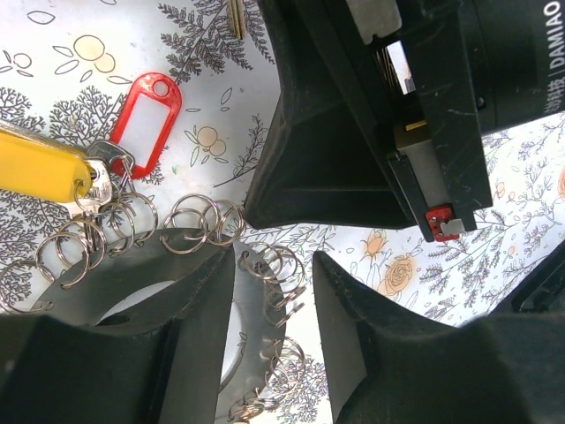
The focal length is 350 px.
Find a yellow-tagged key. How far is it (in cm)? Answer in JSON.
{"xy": [41, 168], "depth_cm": 13.6}
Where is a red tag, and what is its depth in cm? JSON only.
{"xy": [152, 121], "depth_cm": 15.6}
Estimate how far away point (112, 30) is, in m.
0.14
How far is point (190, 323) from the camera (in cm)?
7.6
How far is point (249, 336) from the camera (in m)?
0.21
